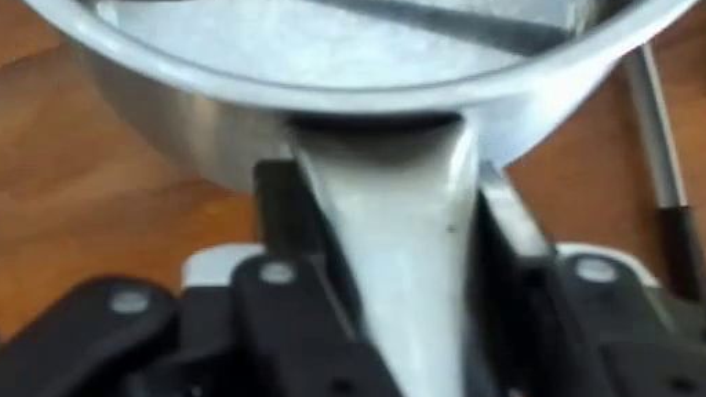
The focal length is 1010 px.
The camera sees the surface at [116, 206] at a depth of 37.4 cm.
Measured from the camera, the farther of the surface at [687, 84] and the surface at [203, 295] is the surface at [687, 84].
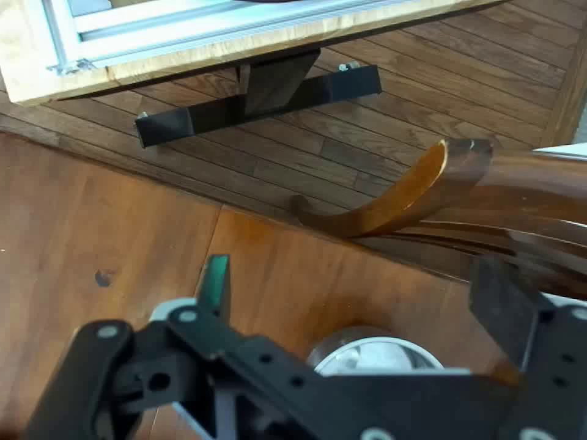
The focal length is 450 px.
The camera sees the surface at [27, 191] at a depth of 45.8 cm.
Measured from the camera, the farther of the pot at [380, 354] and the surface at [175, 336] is the pot at [380, 354].
